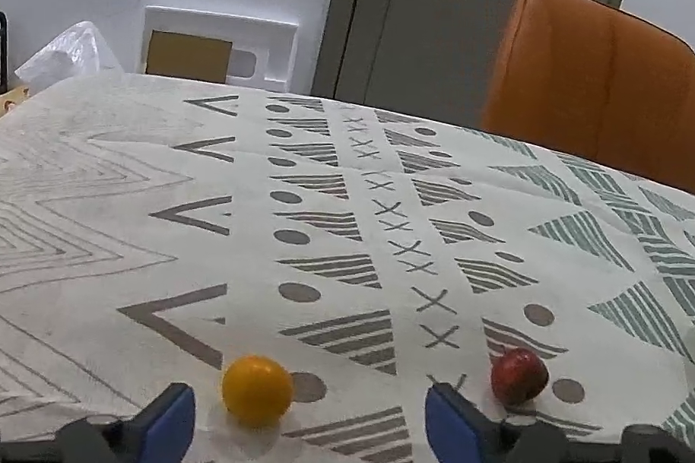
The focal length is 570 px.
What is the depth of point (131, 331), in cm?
21.1
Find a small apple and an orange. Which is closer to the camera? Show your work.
Small apple: at (518, 376), depth ~ 21.6 cm
Orange: at (256, 389), depth ~ 18.6 cm
Compare the depths: 18.6 < 21.6
Answer: orange
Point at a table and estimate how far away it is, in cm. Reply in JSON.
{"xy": [15, 239], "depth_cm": 24.1}
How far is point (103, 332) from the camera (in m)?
0.21
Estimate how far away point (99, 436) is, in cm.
9.1
